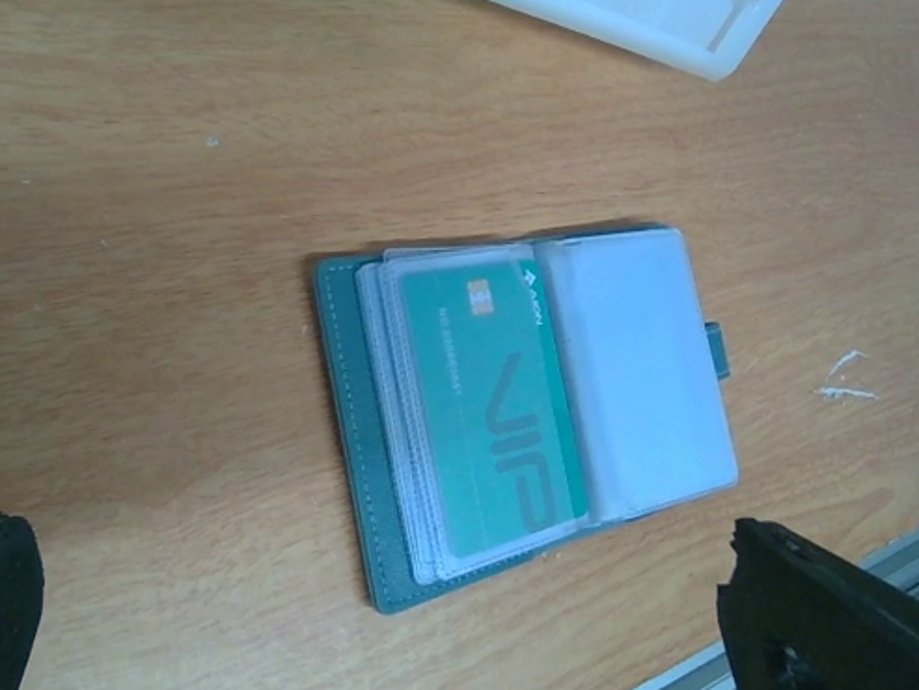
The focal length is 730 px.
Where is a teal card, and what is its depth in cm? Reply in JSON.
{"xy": [481, 334], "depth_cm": 22.9}
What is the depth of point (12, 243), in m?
0.18
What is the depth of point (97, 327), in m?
0.19
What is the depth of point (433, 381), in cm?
21.9
